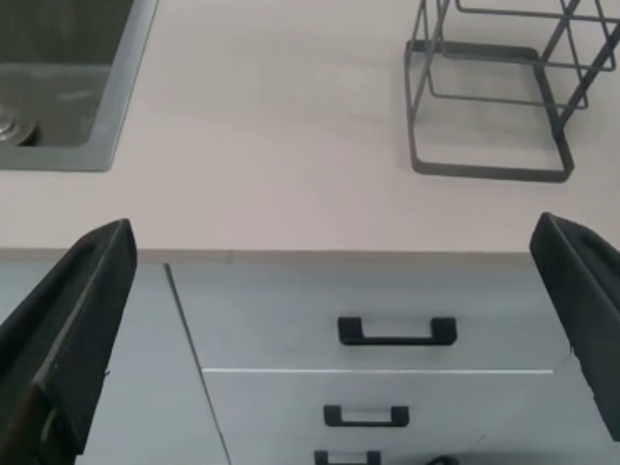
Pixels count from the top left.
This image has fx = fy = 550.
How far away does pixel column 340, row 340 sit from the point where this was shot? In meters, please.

0.470 meters.

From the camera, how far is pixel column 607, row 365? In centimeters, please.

9.9 centimeters.

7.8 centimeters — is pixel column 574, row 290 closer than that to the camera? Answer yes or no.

No.

